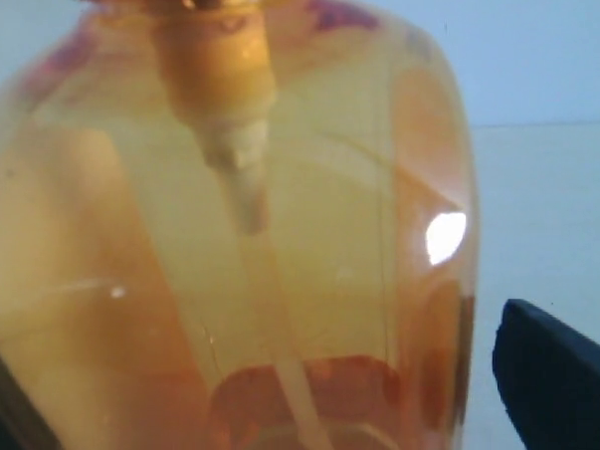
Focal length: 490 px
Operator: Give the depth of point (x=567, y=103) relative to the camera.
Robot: 17.6 inches
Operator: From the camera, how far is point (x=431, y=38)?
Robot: 17.0 inches
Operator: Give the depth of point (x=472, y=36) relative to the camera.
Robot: 16.7 inches
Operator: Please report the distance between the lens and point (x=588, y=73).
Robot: 16.8 inches
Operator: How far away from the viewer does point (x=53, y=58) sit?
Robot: 19.4 inches
